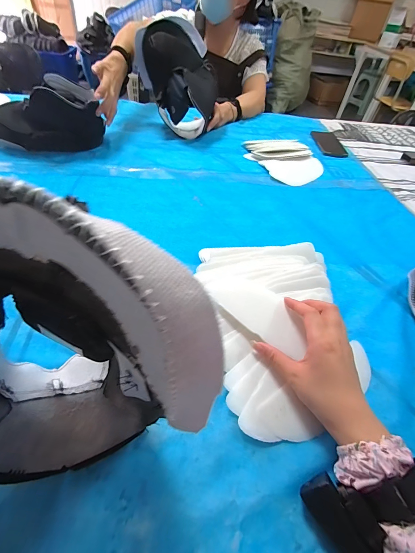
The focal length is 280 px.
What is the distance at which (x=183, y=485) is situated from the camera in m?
0.255

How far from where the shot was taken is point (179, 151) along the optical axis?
724mm

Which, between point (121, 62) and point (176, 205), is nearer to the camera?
point (176, 205)

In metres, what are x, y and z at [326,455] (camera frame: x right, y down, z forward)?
(0.120, 0.181, 0.284)

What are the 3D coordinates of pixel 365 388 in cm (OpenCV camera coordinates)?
(19.4, 13.8, 34.3)

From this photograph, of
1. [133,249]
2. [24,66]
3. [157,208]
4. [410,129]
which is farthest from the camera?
[24,66]

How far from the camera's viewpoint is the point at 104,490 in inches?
10.00

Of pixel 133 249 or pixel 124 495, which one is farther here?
pixel 124 495

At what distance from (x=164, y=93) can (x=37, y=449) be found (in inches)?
31.53

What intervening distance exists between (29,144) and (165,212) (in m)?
0.380

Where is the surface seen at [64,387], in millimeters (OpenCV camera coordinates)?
(-154, 119, 301)

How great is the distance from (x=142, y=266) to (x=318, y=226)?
1.714 feet

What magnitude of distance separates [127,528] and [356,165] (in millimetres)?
880

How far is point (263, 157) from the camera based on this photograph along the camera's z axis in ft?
2.358

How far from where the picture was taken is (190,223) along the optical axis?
0.528 m

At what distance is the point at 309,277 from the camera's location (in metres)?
0.407

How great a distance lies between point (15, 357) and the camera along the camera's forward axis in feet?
1.066

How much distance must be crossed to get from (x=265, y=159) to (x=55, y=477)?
28.49 inches

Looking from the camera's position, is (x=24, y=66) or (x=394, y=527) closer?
(x=394, y=527)

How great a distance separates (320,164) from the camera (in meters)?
0.730

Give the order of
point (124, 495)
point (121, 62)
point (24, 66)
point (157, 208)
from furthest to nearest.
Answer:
point (24, 66) > point (121, 62) > point (157, 208) > point (124, 495)

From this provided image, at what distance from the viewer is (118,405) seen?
0.280 meters
